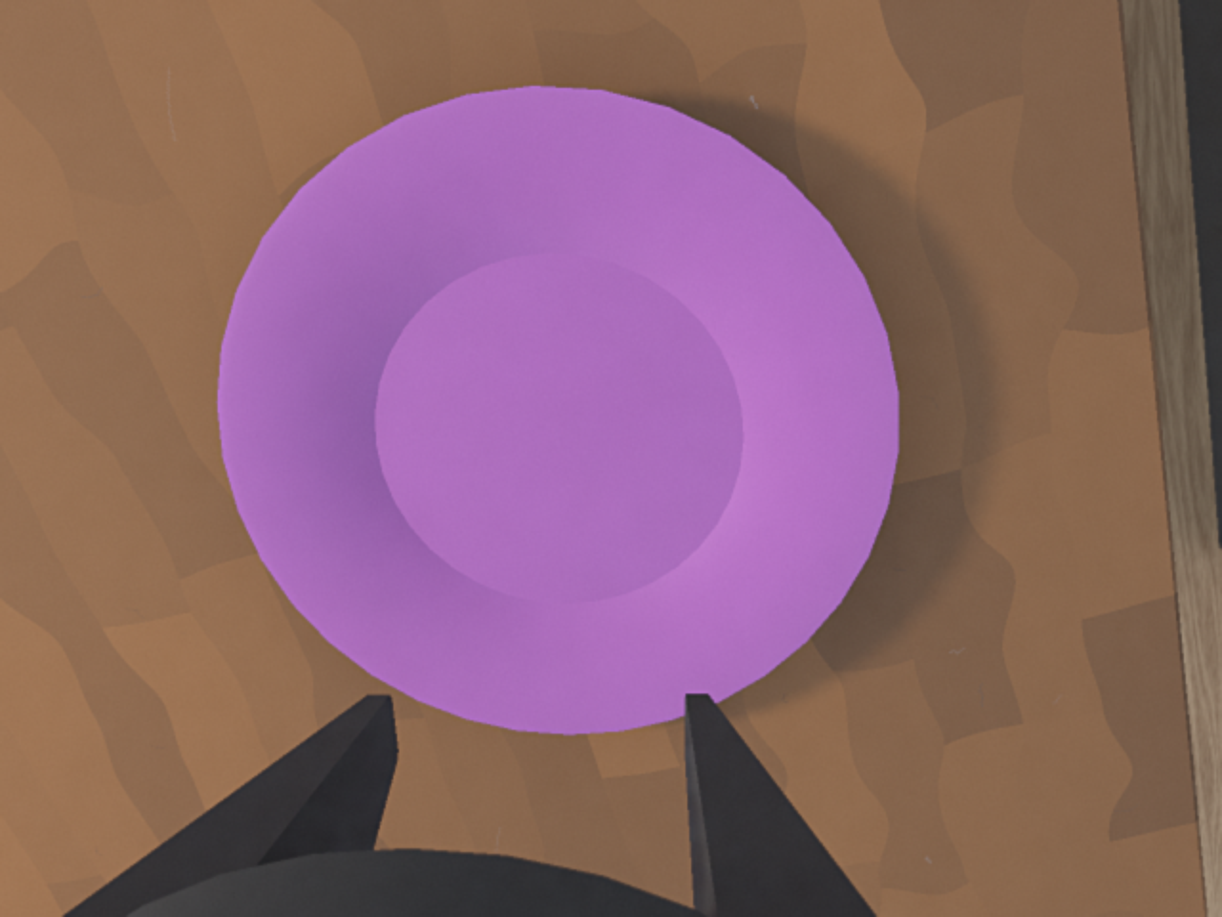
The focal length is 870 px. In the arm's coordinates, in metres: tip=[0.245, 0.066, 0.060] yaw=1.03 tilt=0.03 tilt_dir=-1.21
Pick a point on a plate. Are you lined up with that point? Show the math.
Plate: at (558, 409)
Going straight down, the gripper lands at: (592, 442)
Error right in the picture ≈ -0.009 m
Error up in the picture ≈ 0.010 m
Picture right, in the arm's axes = (cos(yaw), sin(yaw)) = (cos(1.03), sin(1.03)) = (0.515, 0.857)
Picture up, in the arm's axes = (-sin(yaw), cos(yaw)) = (-0.857, 0.515)
Move = error right × picture right + error up × picture up = -0.009 × (0.515, 0.857) + 0.010 × (-0.857, 0.515) = (-0.013, -0.003) m
Target = tip + move = (0.245, 0.066) + (-0.013, -0.003) = (0.232, 0.063) m
Distance to move = √((-0.013)² + (-0.003)²) = 0.013 m
Lined up (within 0.02 m)? 0.013 < 0.02, so yes
